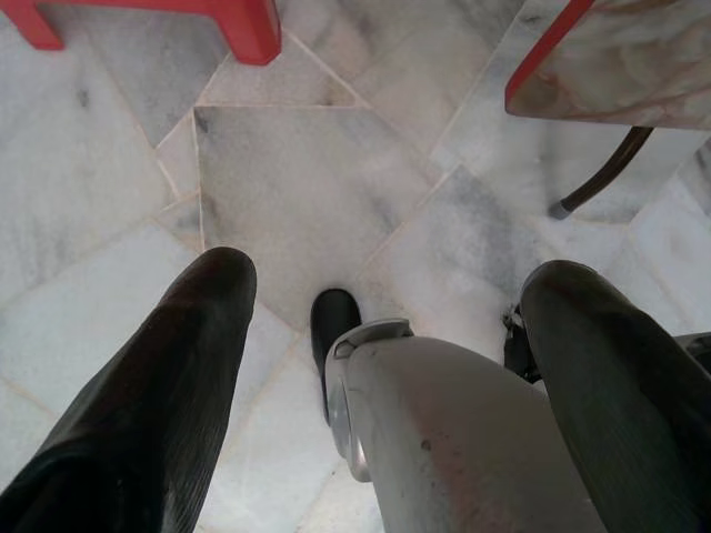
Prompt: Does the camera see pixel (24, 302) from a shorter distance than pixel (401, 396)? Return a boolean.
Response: False

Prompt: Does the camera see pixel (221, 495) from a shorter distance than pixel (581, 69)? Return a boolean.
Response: False

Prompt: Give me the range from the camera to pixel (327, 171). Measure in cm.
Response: 63.8

